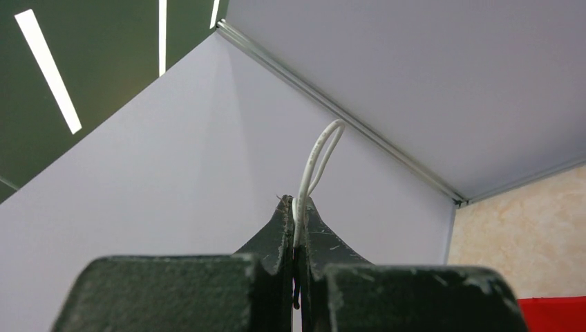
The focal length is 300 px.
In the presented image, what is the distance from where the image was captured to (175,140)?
2.350 feet

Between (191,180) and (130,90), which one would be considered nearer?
(191,180)

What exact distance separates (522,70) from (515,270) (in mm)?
437

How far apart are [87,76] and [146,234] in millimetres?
2112

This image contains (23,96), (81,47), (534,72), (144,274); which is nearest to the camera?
(144,274)

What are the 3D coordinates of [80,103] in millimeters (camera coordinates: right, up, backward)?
(-1639, 472, -2224)

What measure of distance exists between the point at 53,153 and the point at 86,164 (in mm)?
2143

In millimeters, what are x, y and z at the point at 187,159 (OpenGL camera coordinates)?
(-263, 16, -710)

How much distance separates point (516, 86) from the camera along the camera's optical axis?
2.190 ft

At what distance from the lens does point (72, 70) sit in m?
2.02

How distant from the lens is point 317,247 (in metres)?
0.08

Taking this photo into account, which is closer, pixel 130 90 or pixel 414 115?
pixel 414 115

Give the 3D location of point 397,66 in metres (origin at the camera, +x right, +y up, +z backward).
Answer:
(0.256, 0.257, -0.764)

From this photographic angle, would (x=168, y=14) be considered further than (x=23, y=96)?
Yes

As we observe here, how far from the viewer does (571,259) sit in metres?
0.56

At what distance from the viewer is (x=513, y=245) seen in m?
0.69

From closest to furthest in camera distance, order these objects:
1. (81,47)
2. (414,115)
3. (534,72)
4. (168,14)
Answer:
(534,72) < (414,115) < (81,47) < (168,14)

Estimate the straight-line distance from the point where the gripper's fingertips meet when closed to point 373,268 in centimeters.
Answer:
11.6

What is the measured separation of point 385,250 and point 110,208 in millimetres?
672

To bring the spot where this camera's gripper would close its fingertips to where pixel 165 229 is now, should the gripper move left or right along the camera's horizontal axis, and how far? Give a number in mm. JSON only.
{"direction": "left", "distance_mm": 279}

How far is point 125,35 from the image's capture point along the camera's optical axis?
2226 mm

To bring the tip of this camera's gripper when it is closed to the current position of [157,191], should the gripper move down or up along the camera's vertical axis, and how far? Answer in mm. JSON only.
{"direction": "down", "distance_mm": 37}

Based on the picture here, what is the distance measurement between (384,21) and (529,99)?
1.238 ft

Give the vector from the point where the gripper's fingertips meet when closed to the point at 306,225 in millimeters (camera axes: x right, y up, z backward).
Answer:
(3, -1, 46)

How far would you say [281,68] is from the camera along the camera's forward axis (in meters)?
0.93

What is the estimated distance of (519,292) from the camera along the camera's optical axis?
610 mm

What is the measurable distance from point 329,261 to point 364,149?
89.6 centimetres
